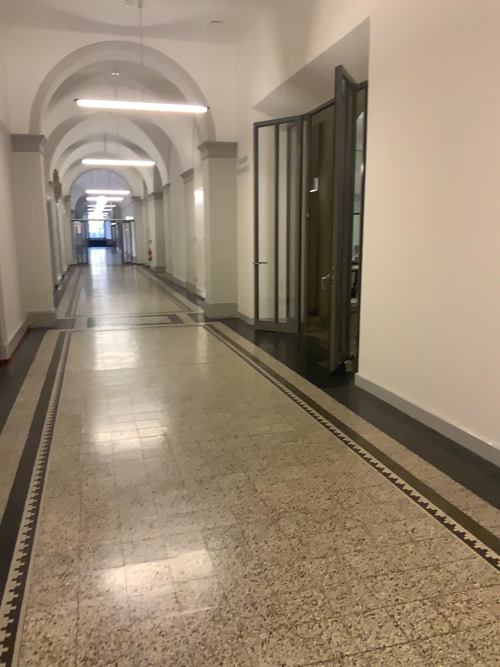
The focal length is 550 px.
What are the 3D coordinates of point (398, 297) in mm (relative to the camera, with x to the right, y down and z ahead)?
(1278, -249, 4734)

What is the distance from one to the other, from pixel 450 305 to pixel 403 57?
6.84 ft

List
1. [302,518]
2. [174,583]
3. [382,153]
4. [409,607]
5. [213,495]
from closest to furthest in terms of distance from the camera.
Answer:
[409,607], [174,583], [302,518], [213,495], [382,153]

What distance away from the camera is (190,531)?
2836 mm

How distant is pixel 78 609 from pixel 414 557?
1.51 meters

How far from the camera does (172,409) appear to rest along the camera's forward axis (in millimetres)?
4695

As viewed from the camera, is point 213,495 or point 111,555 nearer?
point 111,555

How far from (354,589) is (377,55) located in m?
4.39

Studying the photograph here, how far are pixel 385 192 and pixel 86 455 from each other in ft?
10.7

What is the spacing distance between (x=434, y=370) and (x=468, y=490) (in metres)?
1.17

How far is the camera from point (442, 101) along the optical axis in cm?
397

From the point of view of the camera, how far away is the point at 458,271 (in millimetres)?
3891

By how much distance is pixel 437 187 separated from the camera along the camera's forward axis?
4.08 meters

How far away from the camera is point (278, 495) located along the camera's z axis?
321 cm

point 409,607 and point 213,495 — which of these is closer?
point 409,607

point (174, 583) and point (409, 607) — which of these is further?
point (174, 583)

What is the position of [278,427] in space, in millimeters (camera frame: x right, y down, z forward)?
(231, 785, 4301)

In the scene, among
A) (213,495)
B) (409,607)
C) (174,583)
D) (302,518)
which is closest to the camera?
(409,607)

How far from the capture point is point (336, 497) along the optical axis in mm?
3182

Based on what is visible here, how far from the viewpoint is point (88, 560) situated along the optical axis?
258 centimetres

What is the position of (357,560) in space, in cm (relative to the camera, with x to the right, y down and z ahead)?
(50, 109, 258)

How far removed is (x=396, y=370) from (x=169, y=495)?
2.45m

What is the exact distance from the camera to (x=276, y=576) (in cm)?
247
